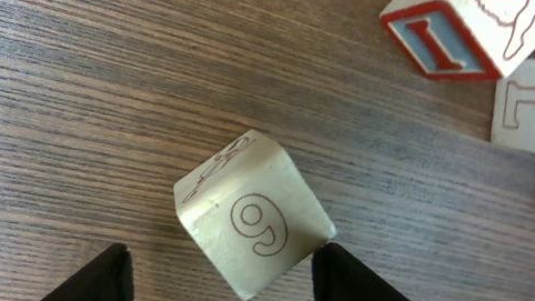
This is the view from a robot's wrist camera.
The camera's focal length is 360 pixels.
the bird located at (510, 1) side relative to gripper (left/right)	Right
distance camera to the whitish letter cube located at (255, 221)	9 cm
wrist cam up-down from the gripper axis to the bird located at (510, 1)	Up by 6 cm
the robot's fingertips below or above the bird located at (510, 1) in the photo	Below
